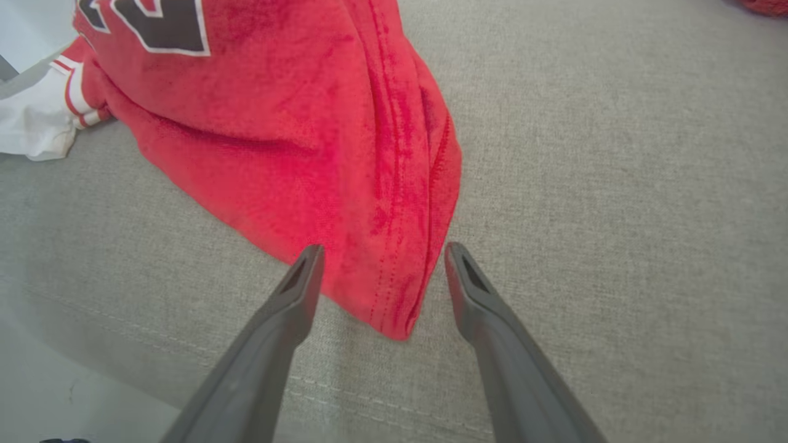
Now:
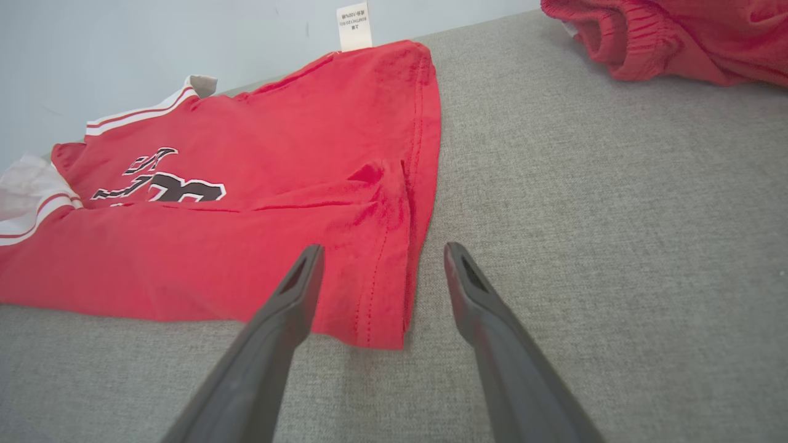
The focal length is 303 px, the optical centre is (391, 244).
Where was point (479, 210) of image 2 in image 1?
[644, 54]
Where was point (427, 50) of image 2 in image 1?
out of view
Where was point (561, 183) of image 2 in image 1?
[712, 52]
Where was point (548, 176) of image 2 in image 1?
[701, 47]
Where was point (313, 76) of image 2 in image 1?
out of view
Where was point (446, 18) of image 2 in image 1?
out of view
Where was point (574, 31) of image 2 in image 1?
out of view
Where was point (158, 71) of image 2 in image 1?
out of view
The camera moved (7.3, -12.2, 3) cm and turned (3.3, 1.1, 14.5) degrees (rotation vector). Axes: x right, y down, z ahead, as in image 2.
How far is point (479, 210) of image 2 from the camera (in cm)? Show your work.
Match in image 1: (644, 54)
Lens distortion: too large to triangulate
Depth ≈ 15.5 cm
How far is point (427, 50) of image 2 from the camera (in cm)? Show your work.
Match in image 1: out of view, so can't triangulate
Depth ≈ 23.8 cm
